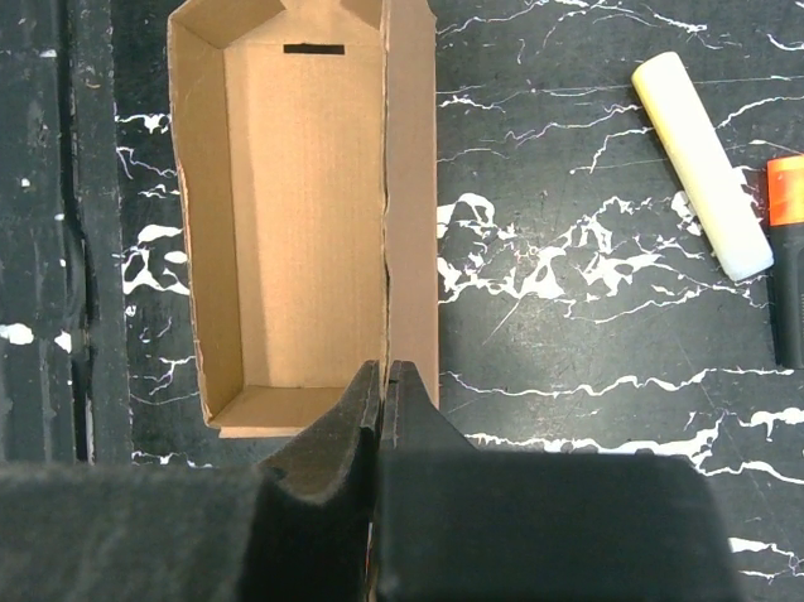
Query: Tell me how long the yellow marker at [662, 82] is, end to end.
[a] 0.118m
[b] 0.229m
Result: [a]
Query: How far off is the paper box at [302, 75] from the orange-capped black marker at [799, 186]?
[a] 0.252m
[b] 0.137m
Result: [a]
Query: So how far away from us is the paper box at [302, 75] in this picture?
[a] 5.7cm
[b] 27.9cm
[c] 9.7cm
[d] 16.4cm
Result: [b]
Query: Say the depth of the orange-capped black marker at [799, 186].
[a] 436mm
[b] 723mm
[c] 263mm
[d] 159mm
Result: [c]
